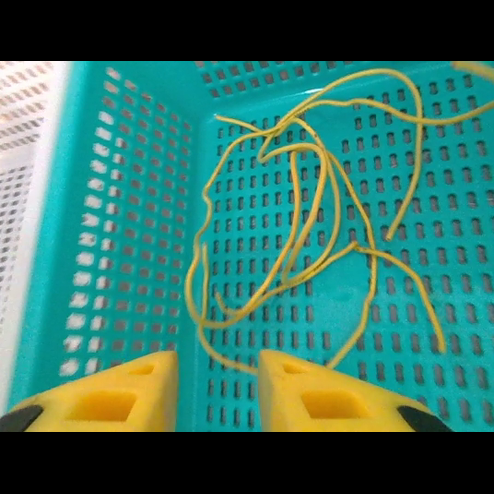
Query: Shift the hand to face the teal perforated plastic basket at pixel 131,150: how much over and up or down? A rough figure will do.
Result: You'd go 2 inches to the left and 1 inch up.
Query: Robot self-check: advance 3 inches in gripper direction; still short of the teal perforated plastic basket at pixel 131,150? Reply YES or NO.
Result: YES.
